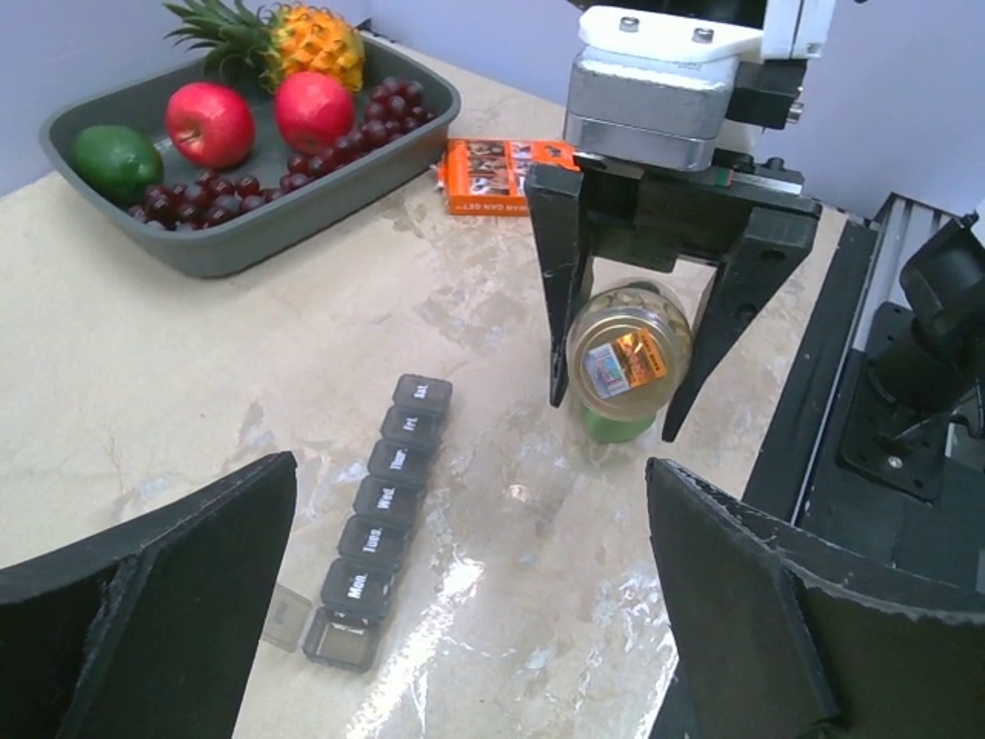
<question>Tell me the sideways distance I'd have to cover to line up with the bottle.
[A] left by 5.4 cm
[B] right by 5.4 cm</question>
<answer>B</answer>
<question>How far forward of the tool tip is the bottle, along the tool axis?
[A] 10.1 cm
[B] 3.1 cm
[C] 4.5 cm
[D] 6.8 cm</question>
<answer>D</answer>
